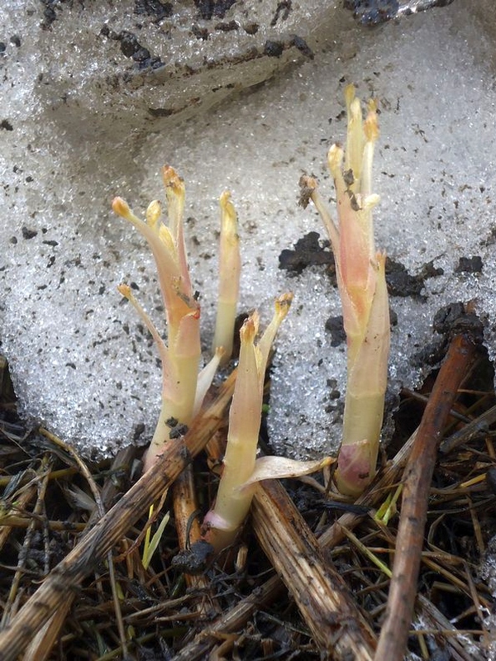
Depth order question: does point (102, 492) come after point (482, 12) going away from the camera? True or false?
false
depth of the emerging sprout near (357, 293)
27.4 cm
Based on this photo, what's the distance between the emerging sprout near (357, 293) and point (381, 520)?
6.9 cm
